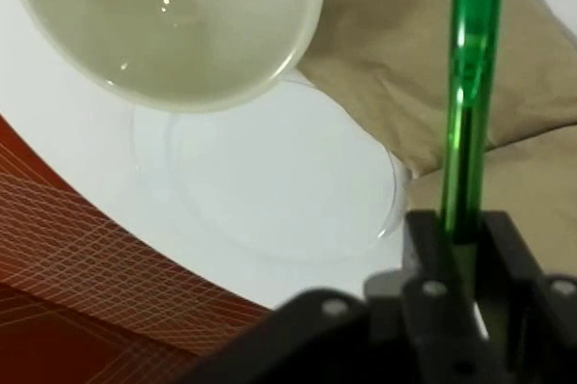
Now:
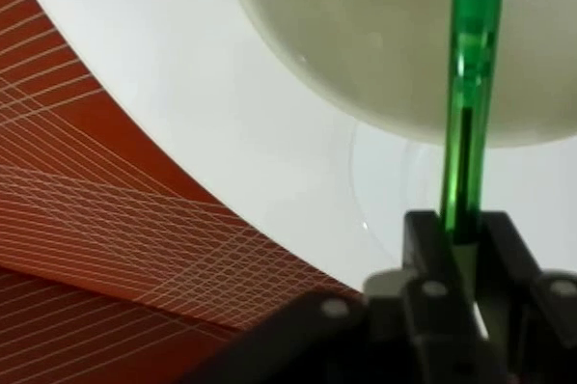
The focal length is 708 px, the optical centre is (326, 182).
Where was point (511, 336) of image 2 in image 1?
on the gripper
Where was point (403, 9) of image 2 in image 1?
[137, 25]
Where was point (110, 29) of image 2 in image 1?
out of view
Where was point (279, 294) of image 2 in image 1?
[134, 287]
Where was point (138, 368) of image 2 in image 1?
out of view
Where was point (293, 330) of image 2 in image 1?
on the gripper
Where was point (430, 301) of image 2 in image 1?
on the gripper
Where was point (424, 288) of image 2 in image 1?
on the gripper
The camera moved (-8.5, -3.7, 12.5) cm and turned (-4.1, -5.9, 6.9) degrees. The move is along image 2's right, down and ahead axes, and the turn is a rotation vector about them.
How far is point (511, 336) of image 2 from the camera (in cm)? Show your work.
In image 1: it moves with the camera, so can't triangulate
Depth by eye ~ 13.7 cm
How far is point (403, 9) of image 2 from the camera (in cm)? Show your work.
In image 1: (137, 25)
Lens distortion: small
With the camera's turn undone = (137, 25) rotated by (4.1, 5.9, -6.9) degrees = (190, -5)
Parallax in x = 190 - 403 = -213 px
Pixels from centre = 190 - 326 = -136 px
Depth = (focal length * move right - pixels from centre * move ahead) / parallax = (708 * (-8.5) - (-136) * 12.5) / (-213) = (-6018 - (-1700)) / (-213) = -4318 / (-213) = 20.3 cm
